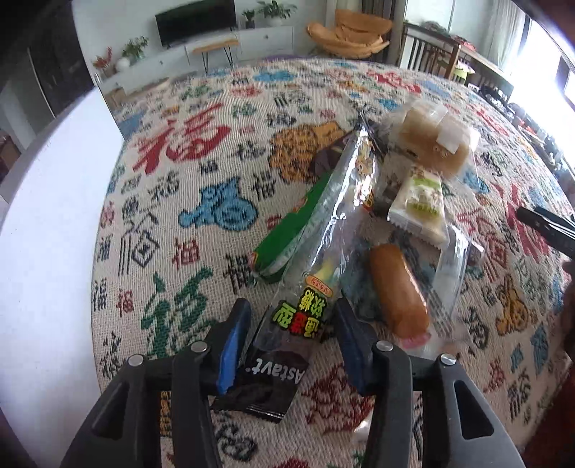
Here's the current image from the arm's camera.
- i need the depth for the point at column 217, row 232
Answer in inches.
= 5.9
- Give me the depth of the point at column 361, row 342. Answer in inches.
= 3.1
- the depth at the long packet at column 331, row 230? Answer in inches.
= 4.7
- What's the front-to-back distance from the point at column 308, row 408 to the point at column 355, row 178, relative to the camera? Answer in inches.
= 1.3
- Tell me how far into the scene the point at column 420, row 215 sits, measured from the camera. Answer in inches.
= 4.6
